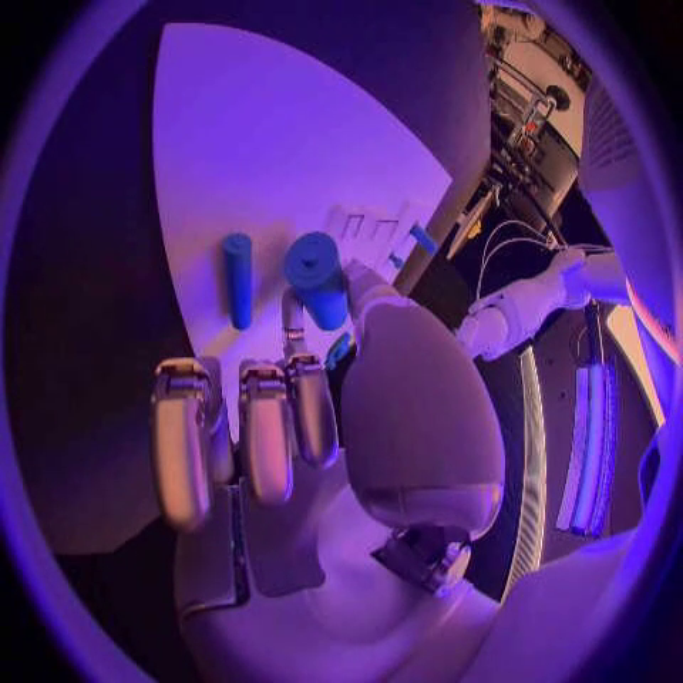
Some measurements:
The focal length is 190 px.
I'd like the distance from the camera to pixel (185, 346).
10.4 centimeters
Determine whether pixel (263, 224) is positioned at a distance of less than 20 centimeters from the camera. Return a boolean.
true
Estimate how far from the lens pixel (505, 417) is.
138.1 centimeters
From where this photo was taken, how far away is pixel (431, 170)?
18.9 centimeters
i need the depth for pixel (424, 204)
24.1 centimeters
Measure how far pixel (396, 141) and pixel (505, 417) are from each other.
216.2 centimeters
